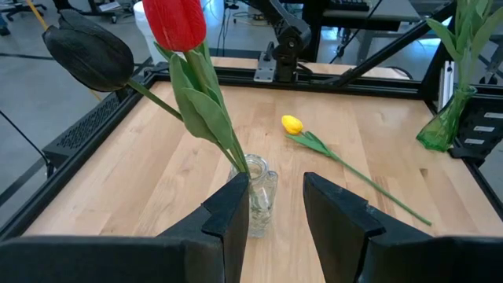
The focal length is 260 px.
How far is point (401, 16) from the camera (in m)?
0.960
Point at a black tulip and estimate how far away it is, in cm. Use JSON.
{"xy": [88, 50], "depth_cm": 14.2}
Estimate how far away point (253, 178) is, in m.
0.303
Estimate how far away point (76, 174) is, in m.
0.469
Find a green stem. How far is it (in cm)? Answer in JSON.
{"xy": [334, 156], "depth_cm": 49.6}
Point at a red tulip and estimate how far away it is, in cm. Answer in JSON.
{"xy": [175, 16], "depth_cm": 14.5}
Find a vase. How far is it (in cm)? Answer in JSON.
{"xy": [261, 189], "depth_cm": 31.1}
